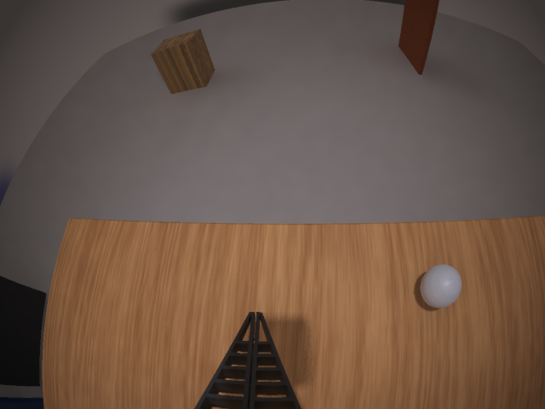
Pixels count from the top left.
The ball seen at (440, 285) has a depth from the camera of 13.0 cm.
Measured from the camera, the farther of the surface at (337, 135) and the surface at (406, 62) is the surface at (406, 62).
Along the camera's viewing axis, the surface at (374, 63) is 158.2 cm out.
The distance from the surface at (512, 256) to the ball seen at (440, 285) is 12.6 cm.
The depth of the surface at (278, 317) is 17.0 cm.
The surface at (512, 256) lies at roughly 14.7 cm from the camera.
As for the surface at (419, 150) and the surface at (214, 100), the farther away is the surface at (214, 100).
